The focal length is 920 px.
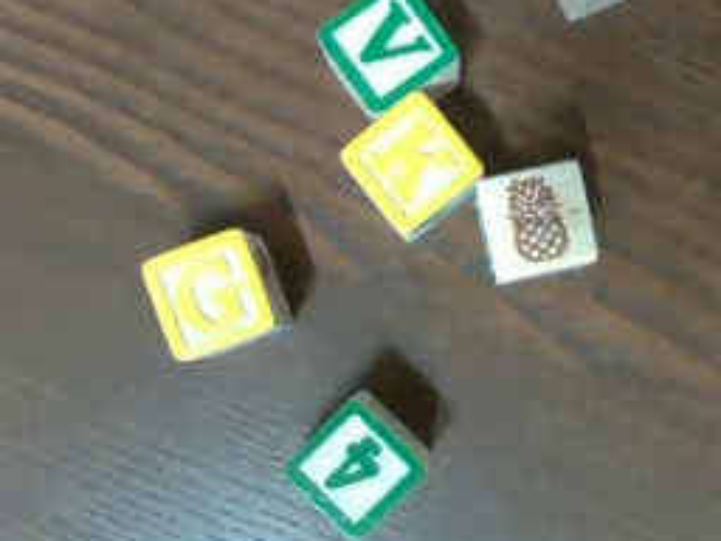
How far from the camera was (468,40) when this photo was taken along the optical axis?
0.959ft

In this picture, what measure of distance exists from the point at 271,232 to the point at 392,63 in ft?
0.220

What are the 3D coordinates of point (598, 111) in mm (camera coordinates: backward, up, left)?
(-287, 51, -76)

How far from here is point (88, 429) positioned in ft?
0.980

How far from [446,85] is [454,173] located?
34 millimetres

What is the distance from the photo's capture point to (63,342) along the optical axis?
301mm

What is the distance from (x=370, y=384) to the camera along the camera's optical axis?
0.951 feet

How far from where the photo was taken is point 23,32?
307 millimetres

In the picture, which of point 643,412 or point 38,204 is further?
point 38,204

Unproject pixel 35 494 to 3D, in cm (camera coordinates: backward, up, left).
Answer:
(-29.9, -7.0, 10.0)

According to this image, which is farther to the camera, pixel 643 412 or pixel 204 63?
pixel 204 63

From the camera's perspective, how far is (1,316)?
0.994 ft

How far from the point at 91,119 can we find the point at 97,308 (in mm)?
59

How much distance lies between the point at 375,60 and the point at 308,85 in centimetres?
3.8

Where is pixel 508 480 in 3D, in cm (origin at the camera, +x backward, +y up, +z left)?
(-28.4, -6.6, -4.7)

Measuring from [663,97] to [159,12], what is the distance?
0.161 metres

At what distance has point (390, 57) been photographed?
0.264m

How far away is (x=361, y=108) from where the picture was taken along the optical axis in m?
0.282

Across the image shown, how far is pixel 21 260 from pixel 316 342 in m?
0.095

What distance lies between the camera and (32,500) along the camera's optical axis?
29.9 cm

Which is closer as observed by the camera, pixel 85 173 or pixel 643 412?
pixel 643 412
